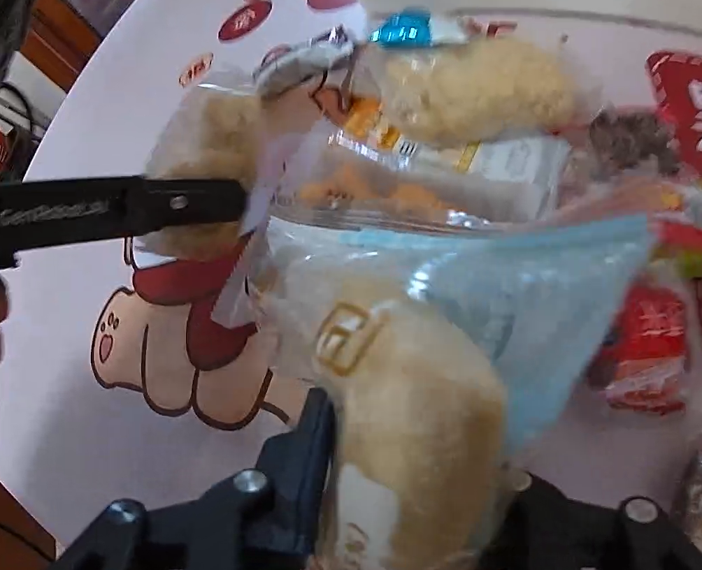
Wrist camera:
Does the point at column 362, row 366 sit beyond the 6.7 cm mark from the camera? (yes/no)
Answer:
Yes.
As seen in the photo, which lies farther from the camera: the point at column 370, row 452 or the point at column 128, row 90?
Answer:
point at column 128, row 90
Please compute the straight-line distance between the point at column 133, row 41 and the point at column 505, row 77. Report lengths in cm. Just the number.
Answer:
47.1
Give me the range from the camera to the point at column 133, row 41. Report lengths in cm. Just the number.
Answer:
41.5
